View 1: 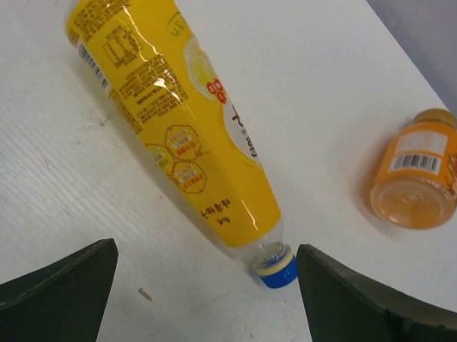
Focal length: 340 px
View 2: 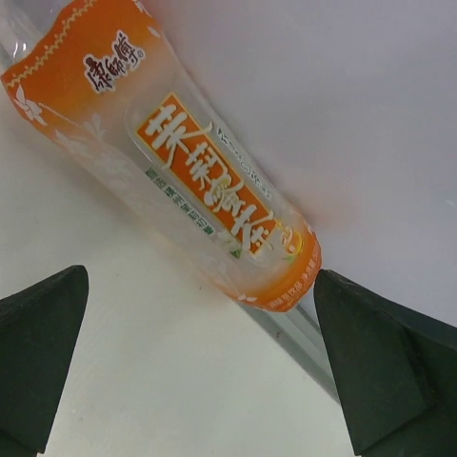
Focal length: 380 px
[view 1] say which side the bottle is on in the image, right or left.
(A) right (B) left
A
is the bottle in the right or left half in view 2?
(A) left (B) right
A
